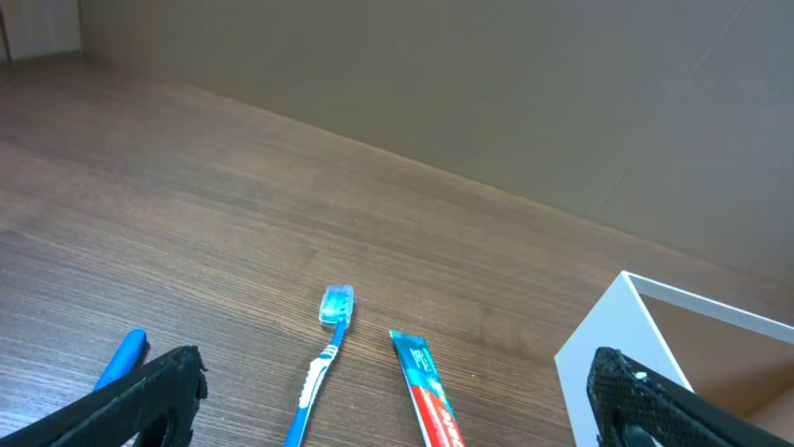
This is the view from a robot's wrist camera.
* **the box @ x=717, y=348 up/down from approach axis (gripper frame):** 15 cm down
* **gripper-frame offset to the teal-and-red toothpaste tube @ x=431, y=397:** 2 cm to the right; 14 cm down; 11 cm forward
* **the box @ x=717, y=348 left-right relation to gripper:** right
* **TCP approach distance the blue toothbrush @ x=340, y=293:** 19 cm
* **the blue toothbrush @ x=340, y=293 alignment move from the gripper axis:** 4 cm to the left; 11 cm down
